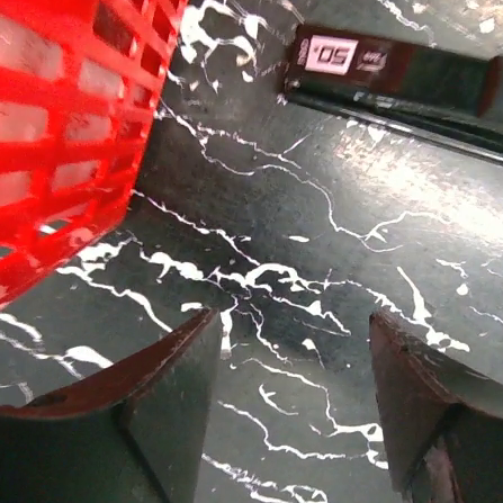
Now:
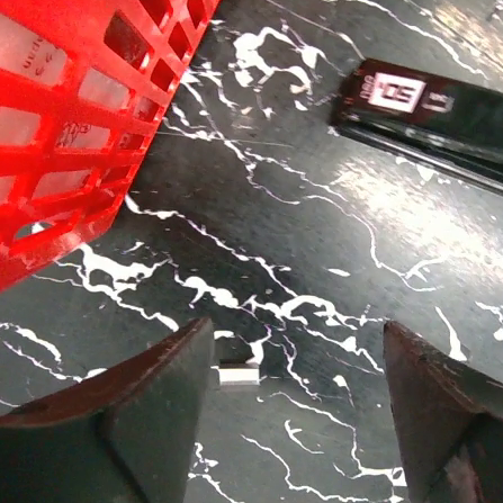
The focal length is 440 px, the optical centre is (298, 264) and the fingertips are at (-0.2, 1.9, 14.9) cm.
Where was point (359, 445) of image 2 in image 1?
[332, 404]
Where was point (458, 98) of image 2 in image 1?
[390, 56]
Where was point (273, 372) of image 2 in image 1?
[243, 339]
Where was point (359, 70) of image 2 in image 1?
[295, 35]
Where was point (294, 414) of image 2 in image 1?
[267, 378]
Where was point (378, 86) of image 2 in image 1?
[313, 49]
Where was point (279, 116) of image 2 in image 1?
[227, 89]
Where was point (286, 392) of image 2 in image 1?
[257, 358]
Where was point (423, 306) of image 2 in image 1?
[385, 266]
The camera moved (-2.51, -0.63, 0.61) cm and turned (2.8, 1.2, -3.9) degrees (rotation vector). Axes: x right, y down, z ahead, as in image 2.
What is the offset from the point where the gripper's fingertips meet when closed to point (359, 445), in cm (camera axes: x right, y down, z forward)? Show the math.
Same point in image 1: (332, 404)
Lens distortion: small
With the camera's turn undone = (332, 404) rotated by (-2.8, -1.2, 3.9) degrees = (313, 430)
Parallax in x = 313 − 359 = -46 px
Pixels from centre = 313 − 298 = 15 px
Depth = (focal length × move right − pixels from centre × move ahead) / parallax = (440 × (-2.51) − 15 × 0.61) / (-46) = (-1104.4 − 9.15) / (-46) = -1113.55 / (-46) = 24.2 cm
Right of the camera = (x − centre x) × depth / focal length = (359 − 298) × 24.2 / 440 = 3.4 cm
Down from the camera = (y − centre y) × depth / focal length = (445 − 264) × 24.2 / 440 = 10.0 cm
From the fingertips = (right, down, depth) − fingertips = (3.4, 10.0, 24.2) − (-0.2, 1.9, 14.9) = (3.6, 8.1, 9.3) cm
Would the fingertips close on that exact spot? no
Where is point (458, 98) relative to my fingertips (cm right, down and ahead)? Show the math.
Same point in image 1: (390, 56)
Lens distortion: small
With the camera's turn undone = (390, 56) rotated by (-2.8, -1.2, 3.9) degrees = (391, 89)
Parallax in x = 391 − 458 = -67 px
Pixels from centre = 391 − 298 = 93 px
Depth = (focal length × move right − pixels from centre × move ahead) / parallax = (440 × (-2.51) − 93 × 0.61) / (-67) = (-1104.4 − 56.73) / (-67) = -1161.13 / (-67) = 17.3 cm
Right of the camera = (x − centre x) × depth / focal length = (458 − 298) × 17.3 / 440 = 6.3 cm
Down from the camera = (y − centre y) × depth / focal length = (98 − 264) × 17.3 / 440 = -6.5 cm
From the fingertips = (right, down, depth) − fingertips = (6.3, -6.5, 17.3) − (-0.2, 1.9, 14.9) = (6.5, -8.4, 2.4) cm
Would the fingertips close on that exact spot? no
